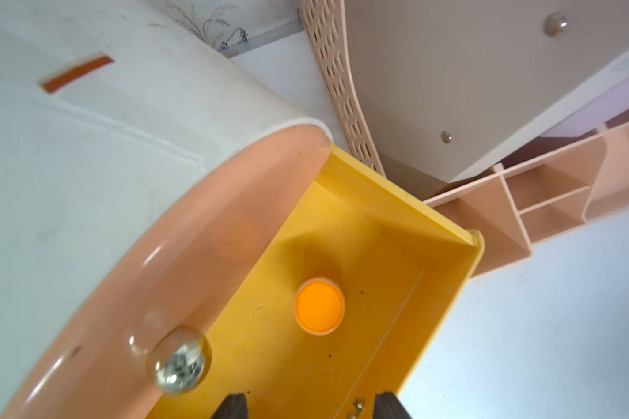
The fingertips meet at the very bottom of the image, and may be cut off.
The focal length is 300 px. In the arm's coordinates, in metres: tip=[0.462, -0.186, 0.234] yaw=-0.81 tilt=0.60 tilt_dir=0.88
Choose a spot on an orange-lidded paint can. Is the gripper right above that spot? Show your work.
Orange-lidded paint can: pixel (319, 306)
Spot straight below the gripper: (324, 335)
Error right in the image ≈ -0.002 m
Error up in the image ≈ 0.023 m
Image right, in the arm's axes = (cos(yaw), sin(yaw)) = (cos(-0.81), sin(-0.81)) = (0.689, -0.724)
Image up, in the arm's axes = (-sin(yaw), cos(yaw)) = (0.724, 0.689)
Move = error right · image right + error up · image up = -0.002 · (0.689, -0.724) + 0.023 · (0.724, 0.689) = (0.015, 0.017) m
Goal = tip + move = (0.462, -0.186) + (0.015, 0.017) = (0.477, -0.169) m
Distance to move = √(0.015² + 0.017²) = 0.023 m
Lined up (within 0.02 m)? 0.023 ≥ 0.02, so no
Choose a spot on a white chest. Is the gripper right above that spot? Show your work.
White chest: pixel (30, 160)
Spot straight below the gripper: (324, 335)
Error right in the image ≈ -0.080 m
Error up in the image ≈ 0.070 m
Image right, in the arm's axes = (cos(yaw), sin(yaw)) = (cos(-0.81), sin(-0.81)) = (0.689, -0.724)
Image up, in the arm's axes = (-sin(yaw), cos(yaw)) = (0.724, 0.689)
Move = error right · image right + error up · image up = -0.080 · (0.689, -0.724) + 0.070 · (0.724, 0.689) = (-0.004, 0.106) m
Goal = tip + move = (0.462, -0.186) + (-0.004, 0.106) = (0.458, -0.080) m
Distance to move = √((-0.004)² + 0.106²) = 0.106 m
Lined up (within 0.02 m)? 0.106 ≥ 0.02, so no
